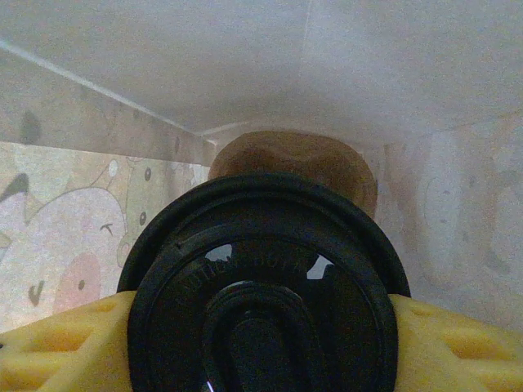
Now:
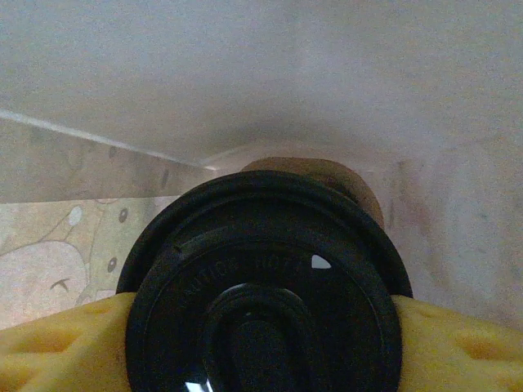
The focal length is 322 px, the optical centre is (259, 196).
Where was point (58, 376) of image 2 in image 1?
on the gripper
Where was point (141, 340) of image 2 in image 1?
on the gripper
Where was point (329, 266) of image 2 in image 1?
moved
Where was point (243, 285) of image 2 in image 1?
moved
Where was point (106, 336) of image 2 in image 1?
on the gripper
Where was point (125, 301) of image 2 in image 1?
on the gripper
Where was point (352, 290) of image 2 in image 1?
moved
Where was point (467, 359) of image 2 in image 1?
on the gripper
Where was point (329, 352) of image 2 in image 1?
moved
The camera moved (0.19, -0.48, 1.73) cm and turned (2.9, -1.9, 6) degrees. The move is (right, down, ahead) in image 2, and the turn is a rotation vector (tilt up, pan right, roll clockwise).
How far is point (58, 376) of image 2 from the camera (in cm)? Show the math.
In image 1: it moves with the camera, so can't triangulate
Depth by eye ≈ 5.6 cm
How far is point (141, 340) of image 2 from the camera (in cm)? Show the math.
In image 1: it moves with the camera, so can't triangulate
Depth by eye ≈ 7.4 cm
